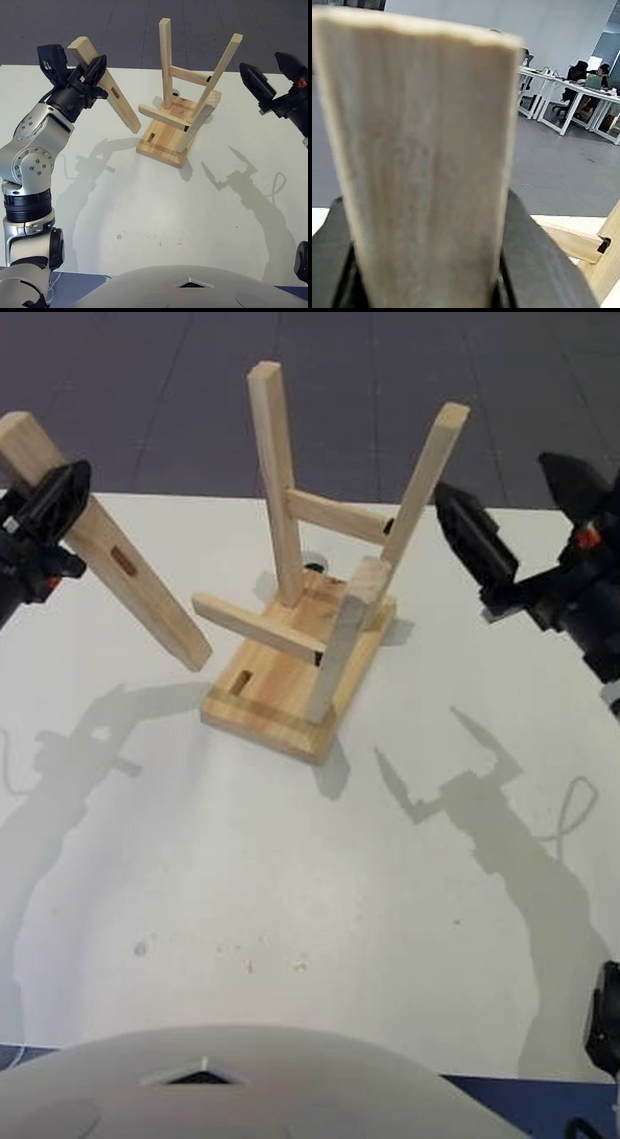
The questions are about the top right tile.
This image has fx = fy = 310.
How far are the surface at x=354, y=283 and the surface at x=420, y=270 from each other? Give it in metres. My estimate is 0.012 m.
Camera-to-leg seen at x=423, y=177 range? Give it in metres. Close to 0.052 m.
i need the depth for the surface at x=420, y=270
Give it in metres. The camera is 0.056 m from the surface at x=420, y=270.
